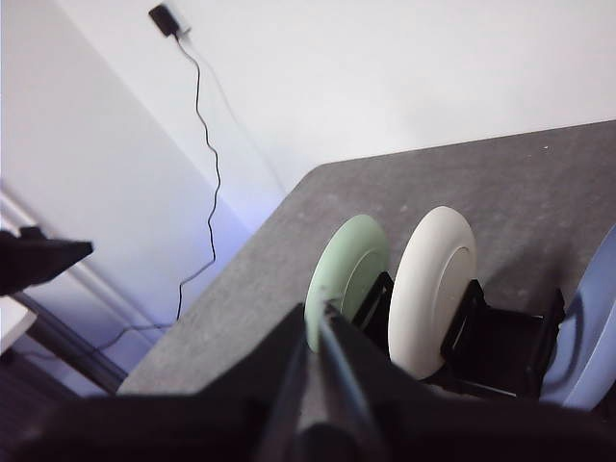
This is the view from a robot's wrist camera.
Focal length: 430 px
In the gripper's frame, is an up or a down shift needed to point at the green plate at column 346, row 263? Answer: It's down in the gripper's frame.
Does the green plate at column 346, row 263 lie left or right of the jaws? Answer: Right, that's it.
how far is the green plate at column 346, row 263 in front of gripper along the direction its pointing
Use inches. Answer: About 12.1 inches, forward only.
